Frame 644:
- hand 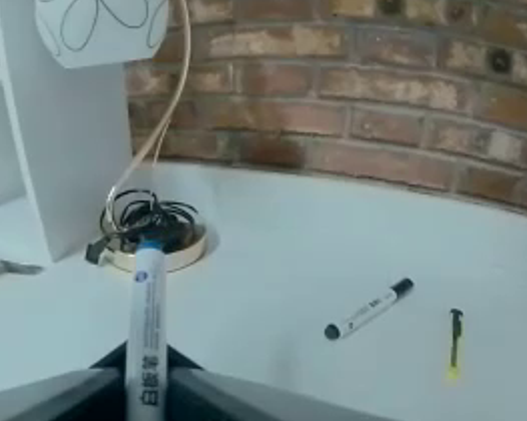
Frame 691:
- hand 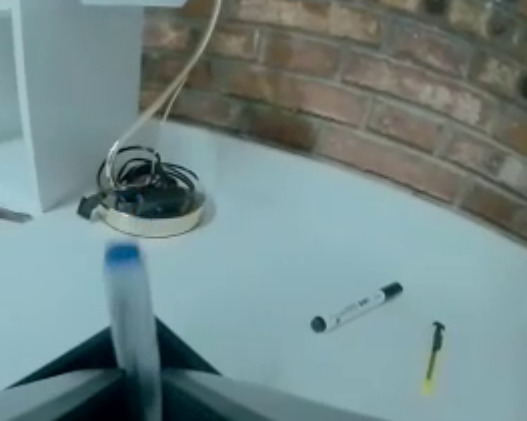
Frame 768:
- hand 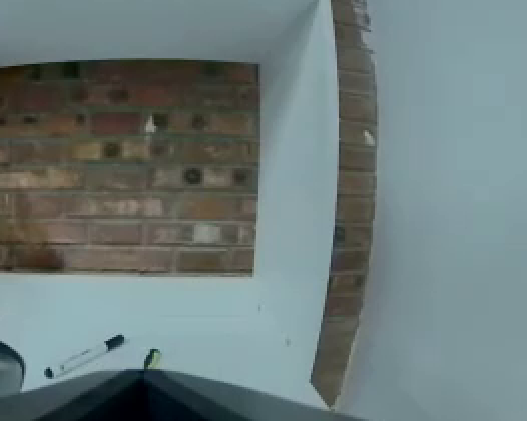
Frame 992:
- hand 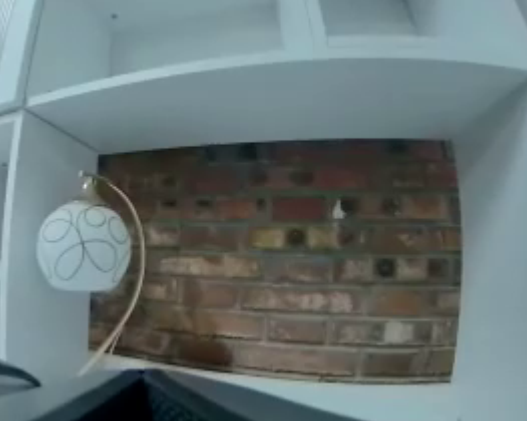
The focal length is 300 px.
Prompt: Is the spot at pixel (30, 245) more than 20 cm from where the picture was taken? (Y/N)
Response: Y

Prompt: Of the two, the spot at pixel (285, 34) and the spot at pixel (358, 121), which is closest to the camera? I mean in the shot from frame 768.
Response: That would be the spot at pixel (285, 34).

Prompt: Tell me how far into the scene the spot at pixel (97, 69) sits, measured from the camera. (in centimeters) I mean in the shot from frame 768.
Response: Looks like 53.4 cm.

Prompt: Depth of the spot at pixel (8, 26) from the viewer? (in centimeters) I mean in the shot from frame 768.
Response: It's 29.4 cm away.

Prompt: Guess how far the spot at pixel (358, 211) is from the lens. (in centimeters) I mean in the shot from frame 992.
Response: It's about 61.9 cm away.

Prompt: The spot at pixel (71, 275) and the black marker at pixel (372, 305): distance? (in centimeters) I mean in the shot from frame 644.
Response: Around 35.3 cm.

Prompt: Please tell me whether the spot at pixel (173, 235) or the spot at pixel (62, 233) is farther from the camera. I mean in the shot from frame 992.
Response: The more distant is the spot at pixel (173, 235).

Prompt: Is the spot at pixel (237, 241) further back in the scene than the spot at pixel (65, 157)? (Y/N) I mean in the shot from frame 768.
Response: Y

